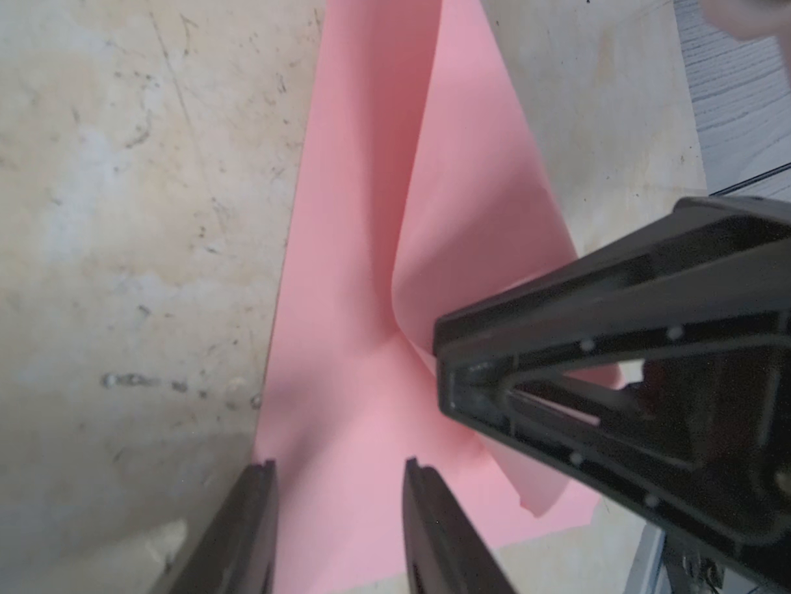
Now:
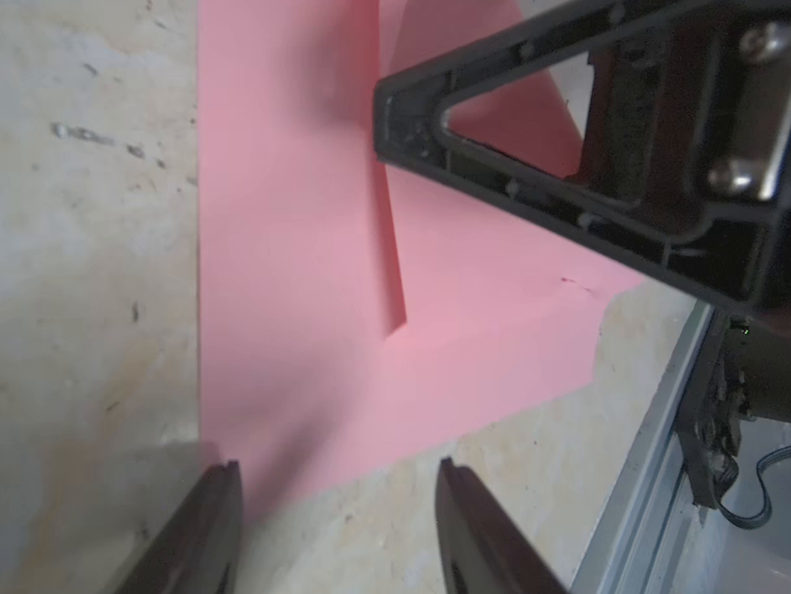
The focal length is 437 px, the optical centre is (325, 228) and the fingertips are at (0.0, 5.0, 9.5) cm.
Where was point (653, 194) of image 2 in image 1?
[715, 467]
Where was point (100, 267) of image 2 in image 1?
[136, 522]
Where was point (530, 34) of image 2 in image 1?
[589, 331]
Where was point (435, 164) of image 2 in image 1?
[499, 430]
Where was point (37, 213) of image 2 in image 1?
[79, 476]
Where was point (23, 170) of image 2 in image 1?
[69, 432]
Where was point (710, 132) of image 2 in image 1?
[774, 435]
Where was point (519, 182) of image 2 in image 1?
[582, 454]
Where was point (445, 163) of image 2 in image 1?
[509, 430]
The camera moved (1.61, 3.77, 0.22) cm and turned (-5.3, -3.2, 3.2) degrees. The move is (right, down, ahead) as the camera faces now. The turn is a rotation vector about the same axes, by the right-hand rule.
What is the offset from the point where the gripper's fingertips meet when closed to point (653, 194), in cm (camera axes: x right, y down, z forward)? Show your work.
In image 1: (715, 467)
Lens distortion: small, but non-square pixels can throw off triangulation
Estimated depth ≈ 8.9 cm
Right of the camera = (x − centre x) × depth / focal length = (653 − 325) × 8.9 / 437 = 6.7 cm
Down from the camera = (y − centre y) × depth / focal length = (194 − 228) × 8.9 / 437 = -0.7 cm
Offset = (right, down, depth) − fingertips = (6.7, -0.7, 8.9) − (0.0, 5.0, 9.5) = (6.7, -5.7, -0.6) cm
Between the fingers? no
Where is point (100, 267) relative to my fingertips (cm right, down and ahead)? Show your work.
In image 1: (136, 522)
Lens distortion: small
Without the rotation = (136, 522) rotated by (5.3, 3.2, -3.2) degrees = (188, 470)
Shift in y = 470 − 267 = 203 px
Pixels from centre = 470 − 228 = 242 px
Depth = (focal length × move down − pixels from centre × move ahead) / shift = (437 × 3.77 − 242 × 0.22) / 203 = (1647.49 − 53.24) / 203 = 1594.25 / 203 = 7.9 cm
Right of the camera = (x − centre x) × depth / focal length = (100 − 325) × 7.9 / 437 = -4.1 cm
Down from the camera = (y − centre y) × depth / focal length = (267 − 228) × 7.9 / 437 = 0.7 cm
Offset = (right, down, depth) − fingertips = (-4.1, 0.7, 7.9) − (0.0, 5.0, 9.5) = (-4.1, -4.3, -1.6) cm
Between the fingers? no
